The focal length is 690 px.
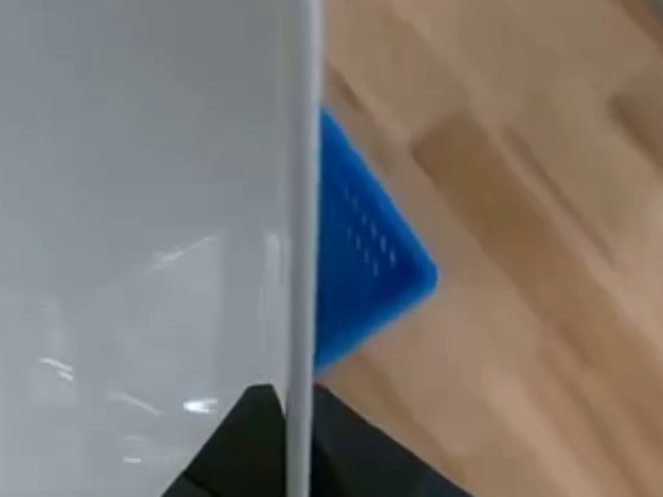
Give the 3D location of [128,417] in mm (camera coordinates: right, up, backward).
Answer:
(-64, -53, -210)

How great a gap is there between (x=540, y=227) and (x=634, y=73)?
9.4cm

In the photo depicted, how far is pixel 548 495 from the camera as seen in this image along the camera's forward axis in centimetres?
34.5

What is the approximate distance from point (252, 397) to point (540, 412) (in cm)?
28.2

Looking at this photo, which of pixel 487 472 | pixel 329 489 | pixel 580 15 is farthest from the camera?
pixel 580 15

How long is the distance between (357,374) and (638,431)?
137 mm

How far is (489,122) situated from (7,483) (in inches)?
11.17

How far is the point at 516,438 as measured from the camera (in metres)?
0.348

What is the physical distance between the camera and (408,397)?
345 millimetres

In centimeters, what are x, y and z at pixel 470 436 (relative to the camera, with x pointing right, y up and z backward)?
(6.6, -9.2, -34.5)

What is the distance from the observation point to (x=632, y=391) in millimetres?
357

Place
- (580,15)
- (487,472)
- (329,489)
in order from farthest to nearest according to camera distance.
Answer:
(580,15) → (487,472) → (329,489)

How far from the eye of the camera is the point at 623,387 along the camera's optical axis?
1.171 feet

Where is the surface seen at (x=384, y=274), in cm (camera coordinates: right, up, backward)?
(2.2, -1.2, -31.3)

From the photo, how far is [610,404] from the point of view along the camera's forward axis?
0.355m

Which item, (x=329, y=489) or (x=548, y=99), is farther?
(x=548, y=99)

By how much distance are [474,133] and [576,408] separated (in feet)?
0.476

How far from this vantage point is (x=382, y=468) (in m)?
0.077

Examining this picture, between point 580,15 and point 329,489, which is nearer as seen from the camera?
point 329,489

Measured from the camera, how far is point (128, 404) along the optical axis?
0.210 meters

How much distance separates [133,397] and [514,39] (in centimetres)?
27.7

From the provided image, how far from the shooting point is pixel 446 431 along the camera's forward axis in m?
0.345
